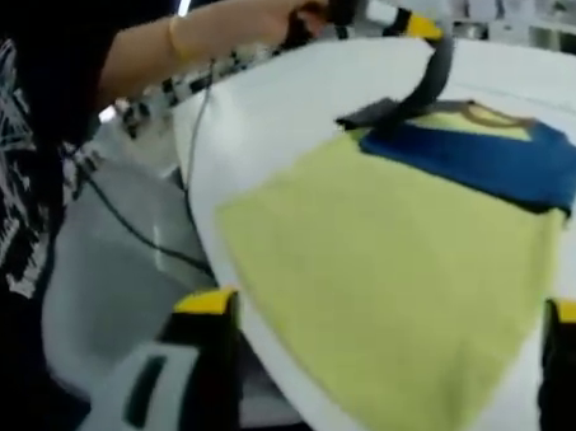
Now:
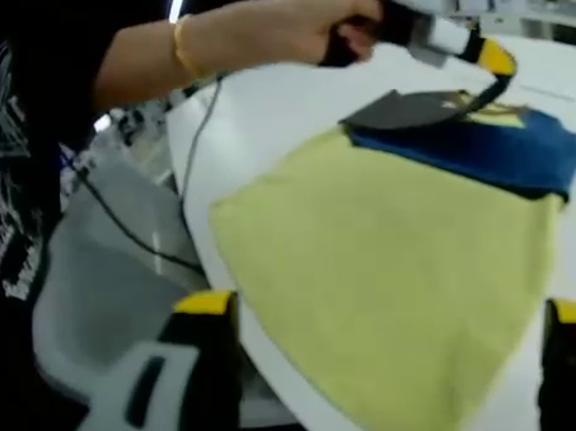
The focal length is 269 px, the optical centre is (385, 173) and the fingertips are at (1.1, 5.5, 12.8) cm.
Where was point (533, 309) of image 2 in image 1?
[534, 320]
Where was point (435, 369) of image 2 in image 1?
[437, 373]
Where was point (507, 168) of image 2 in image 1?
[512, 181]
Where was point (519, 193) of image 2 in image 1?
[523, 207]
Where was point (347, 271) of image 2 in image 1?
[353, 276]
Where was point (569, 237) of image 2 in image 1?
[572, 251]
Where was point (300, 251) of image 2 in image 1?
[308, 255]
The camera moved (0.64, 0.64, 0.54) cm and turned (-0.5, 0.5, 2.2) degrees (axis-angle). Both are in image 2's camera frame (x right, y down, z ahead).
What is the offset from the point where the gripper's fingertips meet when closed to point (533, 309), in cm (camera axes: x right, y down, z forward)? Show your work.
In image 1: (534, 320)
Lens distortion: too large to triangulate
Estimated depth: about 14.8 cm
Right of the camera: about 10.3 cm
Down from the camera: about 9.4 cm
From the fingertips = (right, down, depth) - fingertips = (10.3, 9.4, 14.8) - (1.1, 5.5, 12.8) = (9.2, 3.9, 2.0) cm
Between the fingers? no
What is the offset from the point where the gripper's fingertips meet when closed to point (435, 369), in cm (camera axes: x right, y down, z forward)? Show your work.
In image 1: (437, 373)
Lens distortion: too large to triangulate
Estimated depth: about 13.3 cm
Right of the camera: about 3.1 cm
Down from the camera: about 12.2 cm
From the fingertips = (right, down, depth) - fingertips = (3.1, 12.2, 13.3) - (1.1, 5.5, 12.8) = (2.0, 6.7, 0.5) cm
Between the fingers? no
